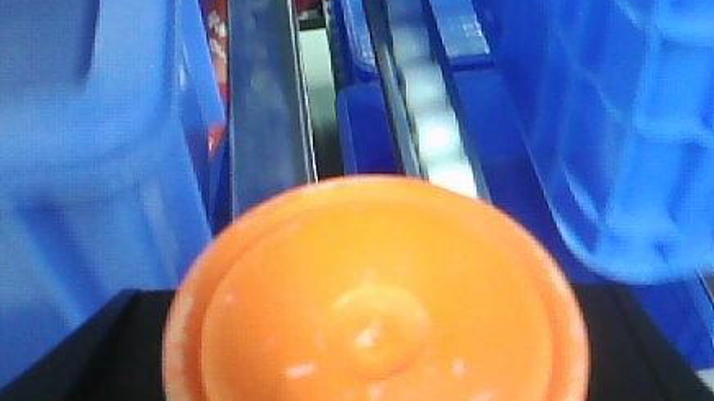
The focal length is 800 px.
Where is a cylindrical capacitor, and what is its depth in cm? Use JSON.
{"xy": [377, 357], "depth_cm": 8.2}
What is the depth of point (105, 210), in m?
0.198
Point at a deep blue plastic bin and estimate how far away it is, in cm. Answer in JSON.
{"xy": [644, 33], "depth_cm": 27.1}
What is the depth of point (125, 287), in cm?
22.3
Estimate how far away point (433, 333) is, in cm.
8.4
